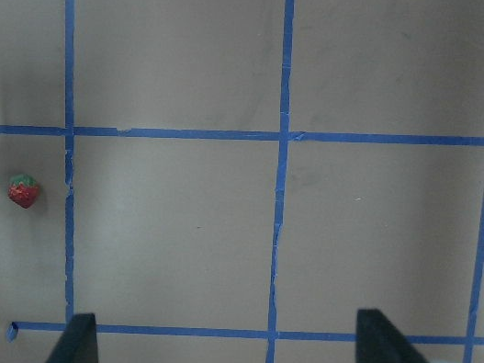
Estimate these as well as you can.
(1) What left-right shift would put the TCP in line with the loose berry located at (25, 190)?
Solution: Left 19.7 centimeters.
(2) fingertips to the loose berry located at (25, 190), forward component along the tool axis only?
Solution: Roughly 30.4 centimeters.
